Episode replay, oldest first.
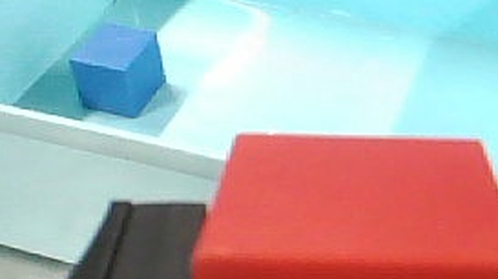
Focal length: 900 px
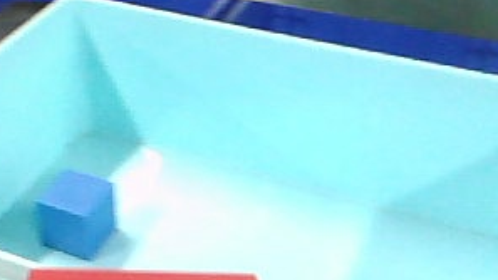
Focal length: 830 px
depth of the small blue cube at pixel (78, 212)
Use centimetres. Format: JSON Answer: {"value_cm": 47.0}
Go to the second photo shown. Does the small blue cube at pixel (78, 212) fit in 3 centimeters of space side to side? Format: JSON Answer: {"value": false}
